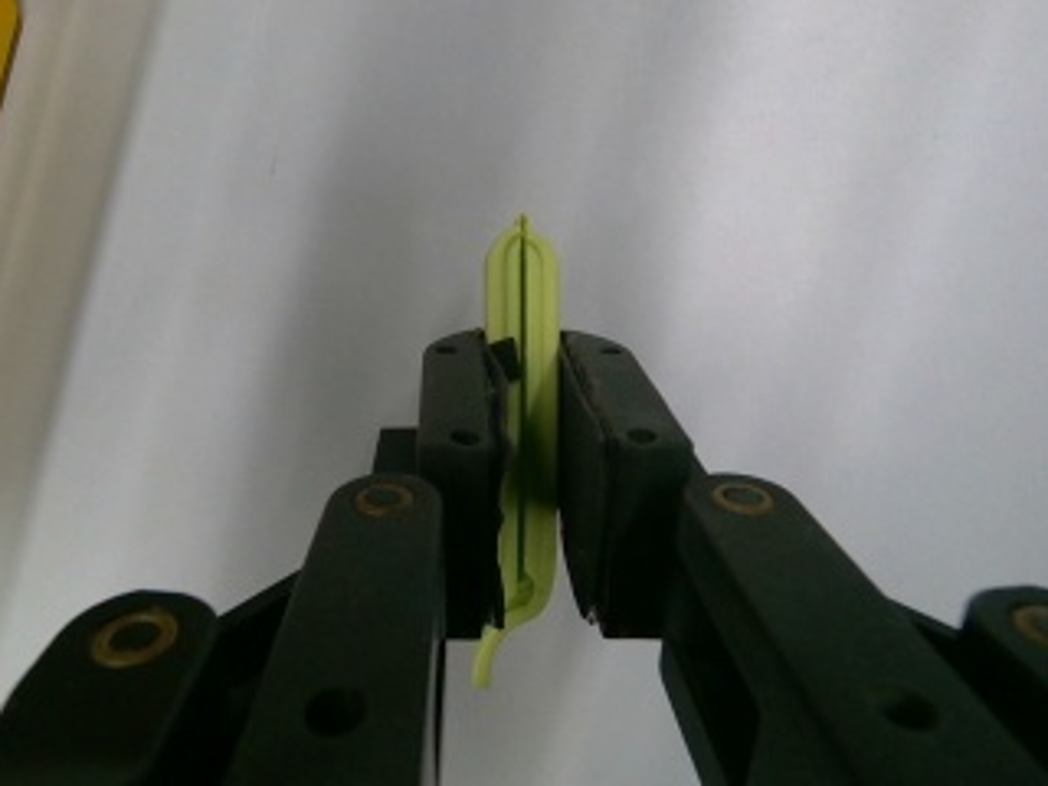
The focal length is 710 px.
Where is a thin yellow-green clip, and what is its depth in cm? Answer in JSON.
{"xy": [519, 263], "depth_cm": 9.7}
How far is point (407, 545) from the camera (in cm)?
6.5
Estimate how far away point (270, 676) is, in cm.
5.1
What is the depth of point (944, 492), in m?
0.13
